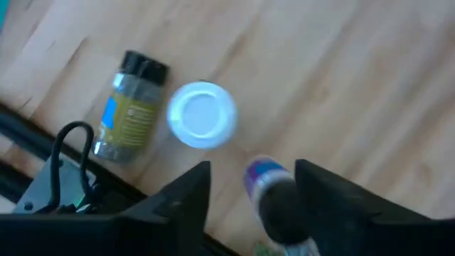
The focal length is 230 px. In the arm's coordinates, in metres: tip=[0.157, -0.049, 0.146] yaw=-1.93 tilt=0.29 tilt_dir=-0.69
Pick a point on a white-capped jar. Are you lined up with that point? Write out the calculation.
White-capped jar: pixel (202, 114)
Going straight down, the gripper lands at: (225, 137)
Offset right in the image ~ -0.023 m
Offset up in the image ~ 0.027 m
Image right, in the arm's axes = (cos(yaw), sin(yaw)) = (cos(-1.93), sin(-1.93)) = (-0.352, -0.936)
Image up, in the arm's axes = (-sin(yaw), cos(yaw)) = (0.936, -0.352)
Move = offset right * image right + offset up * image up = -0.023 * (-0.352, -0.936) + 0.027 * (0.936, -0.352) = (0.033, 0.012) m
Target = tip + move = (0.157, -0.049) + (0.033, 0.012) = (0.190, -0.037) m
Distance to move = sqrt(0.033**2 + 0.012**2) = 0.035 m
Lined up (within 0.02 m)? 0.035 >= 0.02, so no
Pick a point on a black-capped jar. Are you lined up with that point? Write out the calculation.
Black-capped jar: pixel (131, 106)
Going straight down, the gripper lands at: (225, 137)
Offset right in the image ~ -0.090 m
Offset up in the image ~ 0.035 m
Image right, in the arm's axes = (cos(yaw), sin(yaw)) = (cos(-1.93), sin(-1.93)) = (-0.352, -0.936)
Image up, in the arm's axes = (-sin(yaw), cos(yaw)) = (0.936, -0.352)
Move = offset right * image right + offset up * image up = -0.090 * (-0.352, -0.936) + 0.035 * (0.936, -0.352) = (0.064, 0.072) m
Target = tip + move = (0.157, -0.049) + (0.064, 0.072) = (0.221, 0.023) m
Distance to move = sqrt(0.064**2 + 0.072**2) = 0.096 m
Lined up (within 0.02 m)? 0.096 >= 0.02, so no
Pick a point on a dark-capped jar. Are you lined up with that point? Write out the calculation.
Dark-capped jar: pixel (274, 203)
Going straight down, the gripper lands at: (225, 137)
Offset right in the image ~ 0.029 m
Offset up in the image ~ -0.040 m
Image right, in the arm's axes = (cos(yaw), sin(yaw)) = (cos(-1.93), sin(-1.93)) = (-0.352, -0.936)
Image up, in the arm's axes = (-sin(yaw), cos(yaw)) = (0.936, -0.352)
Move = offset right * image right + offset up * image up = 0.029 * (-0.352, -0.936) + (-0.040) * (0.936, -0.352) = (-0.048, -0.013) m
Target = tip + move = (0.157, -0.049) + (-0.048, -0.013) = (0.109, -0.062) m
Distance to move = sqrt((-0.048)**2 + (-0.013)**2) = 0.050 m
Lined up (within 0.02 m)? 0.050 >= 0.02, so no
